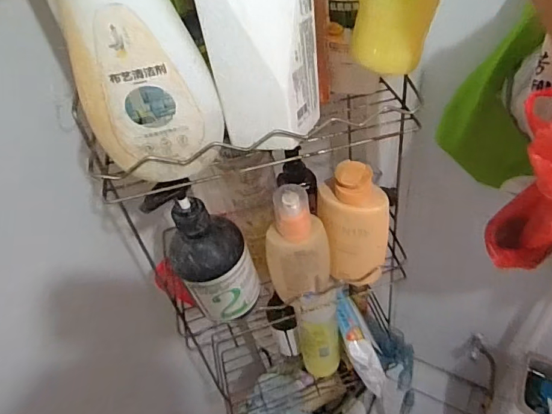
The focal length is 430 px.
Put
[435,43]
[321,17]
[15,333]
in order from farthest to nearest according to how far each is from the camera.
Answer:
[435,43]
[15,333]
[321,17]

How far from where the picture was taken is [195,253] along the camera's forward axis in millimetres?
421

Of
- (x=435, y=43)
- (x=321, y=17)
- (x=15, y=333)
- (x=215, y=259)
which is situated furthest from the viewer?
(x=435, y=43)

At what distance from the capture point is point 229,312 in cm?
48.4

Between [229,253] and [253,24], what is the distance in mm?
220

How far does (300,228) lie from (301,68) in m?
0.155

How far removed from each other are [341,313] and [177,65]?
454 millimetres

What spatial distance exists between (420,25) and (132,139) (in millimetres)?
222

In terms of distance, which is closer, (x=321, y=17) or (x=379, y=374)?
(x=321, y=17)

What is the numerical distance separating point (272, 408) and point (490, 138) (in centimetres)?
62.9

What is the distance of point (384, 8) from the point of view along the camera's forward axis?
0.963 ft

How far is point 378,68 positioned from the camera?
33.2 centimetres

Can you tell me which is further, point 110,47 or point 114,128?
point 114,128

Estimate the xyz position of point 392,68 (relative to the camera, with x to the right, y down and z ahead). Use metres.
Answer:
(0.094, -0.110, 0.328)

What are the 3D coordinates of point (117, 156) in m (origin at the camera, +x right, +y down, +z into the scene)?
(-0.110, -0.037, 0.332)

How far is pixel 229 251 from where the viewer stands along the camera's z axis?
432mm

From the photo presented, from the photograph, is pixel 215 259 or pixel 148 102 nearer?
pixel 148 102

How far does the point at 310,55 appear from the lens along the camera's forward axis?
1.095 feet

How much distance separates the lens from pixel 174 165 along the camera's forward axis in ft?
1.124

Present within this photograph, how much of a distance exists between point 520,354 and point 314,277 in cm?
80.3

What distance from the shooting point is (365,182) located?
40.9 cm

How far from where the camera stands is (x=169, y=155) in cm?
33.7

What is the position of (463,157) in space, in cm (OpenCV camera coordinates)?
(33.0, -8.7, 70.9)
